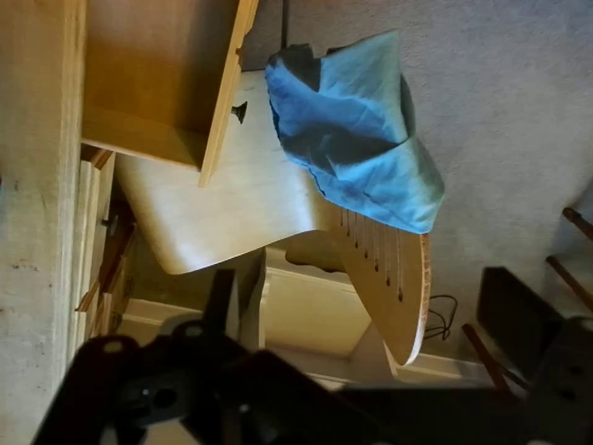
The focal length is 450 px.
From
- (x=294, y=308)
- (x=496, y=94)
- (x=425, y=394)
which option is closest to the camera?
(x=425, y=394)

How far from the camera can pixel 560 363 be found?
0.10 metres

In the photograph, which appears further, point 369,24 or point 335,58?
point 369,24

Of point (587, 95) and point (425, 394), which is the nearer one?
point (425, 394)

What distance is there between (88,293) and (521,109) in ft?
4.05

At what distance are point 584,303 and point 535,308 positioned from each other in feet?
5.87

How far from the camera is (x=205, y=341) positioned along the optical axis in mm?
109

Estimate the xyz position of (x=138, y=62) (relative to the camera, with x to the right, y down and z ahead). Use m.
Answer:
(-0.214, -0.217, 0.604)

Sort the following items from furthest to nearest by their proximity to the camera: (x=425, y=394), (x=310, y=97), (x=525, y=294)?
(x=310, y=97) > (x=525, y=294) > (x=425, y=394)

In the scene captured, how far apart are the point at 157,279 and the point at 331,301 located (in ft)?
2.00

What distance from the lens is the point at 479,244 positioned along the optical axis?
5.200 ft

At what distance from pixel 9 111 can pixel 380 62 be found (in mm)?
402

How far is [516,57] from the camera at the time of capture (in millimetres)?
1246

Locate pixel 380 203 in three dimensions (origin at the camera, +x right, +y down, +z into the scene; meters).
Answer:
(0.105, -0.024, 0.571)

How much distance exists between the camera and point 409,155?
19.48 inches

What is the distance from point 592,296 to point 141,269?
156.1 centimetres

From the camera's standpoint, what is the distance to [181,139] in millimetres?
632

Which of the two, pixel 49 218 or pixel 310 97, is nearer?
pixel 49 218

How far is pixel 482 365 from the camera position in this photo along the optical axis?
177.6 centimetres

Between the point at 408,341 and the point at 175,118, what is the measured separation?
461 millimetres

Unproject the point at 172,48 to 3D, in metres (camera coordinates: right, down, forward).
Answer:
(-0.165, -0.232, 0.598)

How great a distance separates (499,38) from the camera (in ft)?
3.98

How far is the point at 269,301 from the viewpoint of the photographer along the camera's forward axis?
154.2 centimetres
